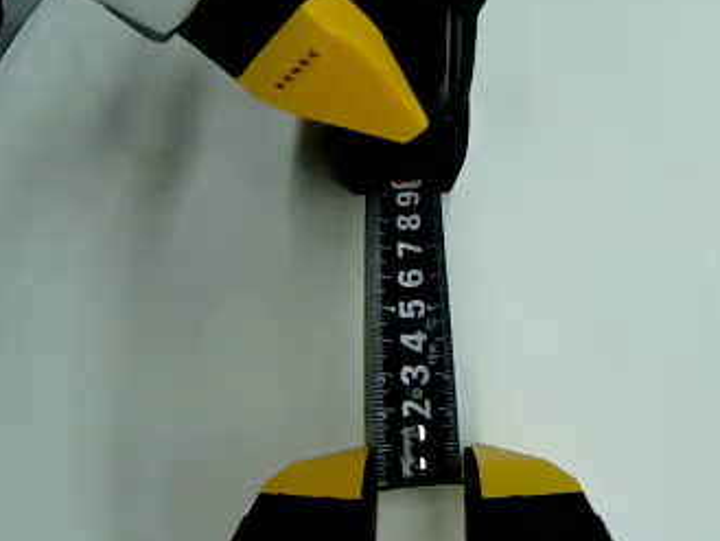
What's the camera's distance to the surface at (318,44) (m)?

It's 0.093 m away.

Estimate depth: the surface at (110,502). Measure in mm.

It's roughly 130 mm from the lens.

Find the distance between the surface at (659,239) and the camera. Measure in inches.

That's 5.9 in.

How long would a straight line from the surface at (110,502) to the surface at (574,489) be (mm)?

It comes to 144 mm.

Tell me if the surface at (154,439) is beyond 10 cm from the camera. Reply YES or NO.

YES

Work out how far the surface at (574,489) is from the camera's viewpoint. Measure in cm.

The depth is 7.9 cm.

